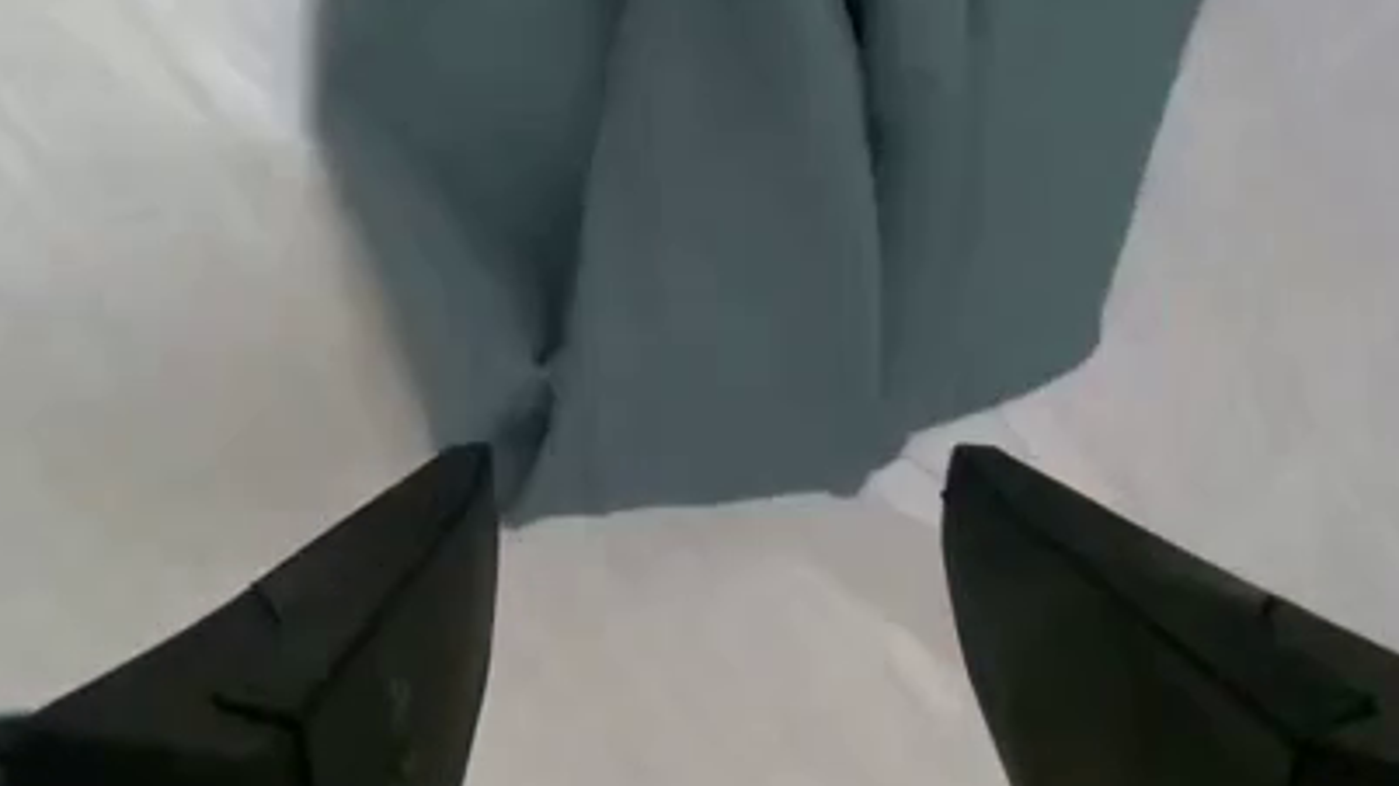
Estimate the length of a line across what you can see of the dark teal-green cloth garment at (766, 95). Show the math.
True span ~ 14.4 cm
Endpoints: (318, 95), (1164, 95)
Apparent span = 1164 - 318 = 846 px
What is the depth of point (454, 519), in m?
0.085
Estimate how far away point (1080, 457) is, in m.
0.205
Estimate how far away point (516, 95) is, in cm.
16.9
